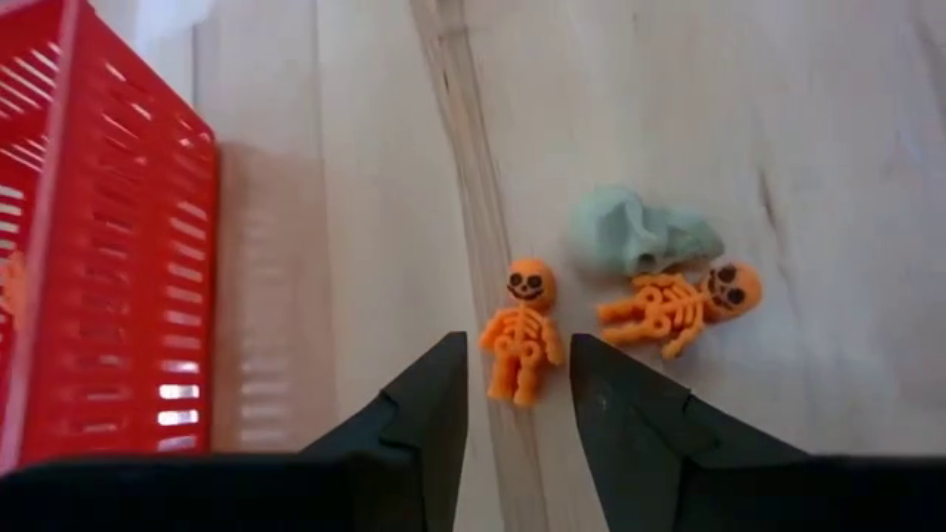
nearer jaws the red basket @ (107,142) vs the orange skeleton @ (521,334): orange skeleton
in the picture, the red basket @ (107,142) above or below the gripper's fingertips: above
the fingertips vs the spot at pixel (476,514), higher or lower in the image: higher
